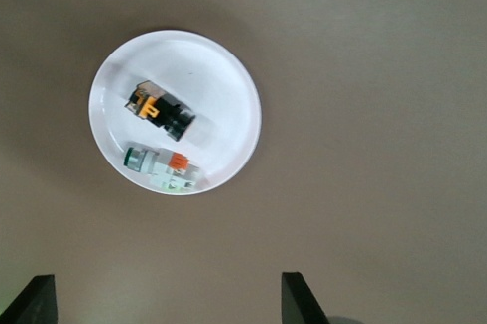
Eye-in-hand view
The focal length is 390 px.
the plate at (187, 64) in-plane end effector correction:
right 7 millimetres, up 111 millimetres
the plate depth value:
400 millimetres
